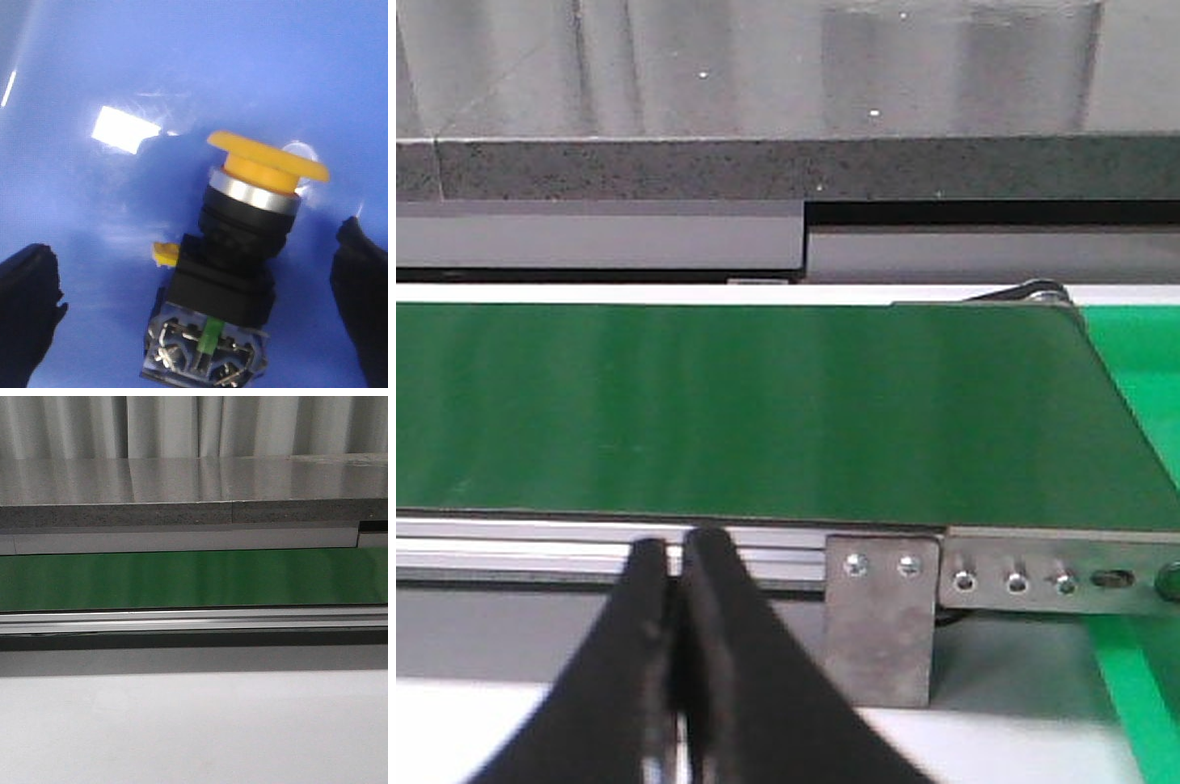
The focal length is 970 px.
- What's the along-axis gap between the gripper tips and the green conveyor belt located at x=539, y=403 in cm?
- About 23.1cm along the axis.
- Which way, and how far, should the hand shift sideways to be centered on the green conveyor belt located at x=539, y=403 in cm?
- It's 5.3cm left.
